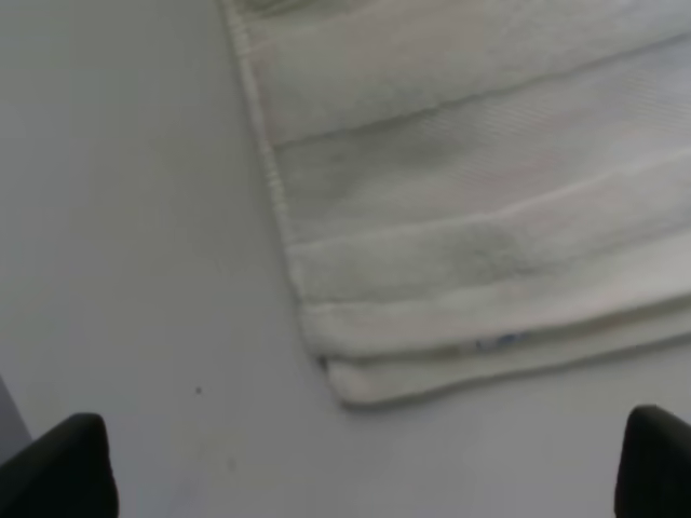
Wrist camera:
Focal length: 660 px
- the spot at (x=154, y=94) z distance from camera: 20.3 centimeters
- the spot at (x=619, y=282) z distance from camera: 19.4 centimeters
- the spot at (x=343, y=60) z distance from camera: 19.2 centimeters
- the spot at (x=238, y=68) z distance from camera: 19.7 centimeters
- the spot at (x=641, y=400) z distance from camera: 20.2 centimeters
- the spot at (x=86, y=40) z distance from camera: 20.2 centimeters
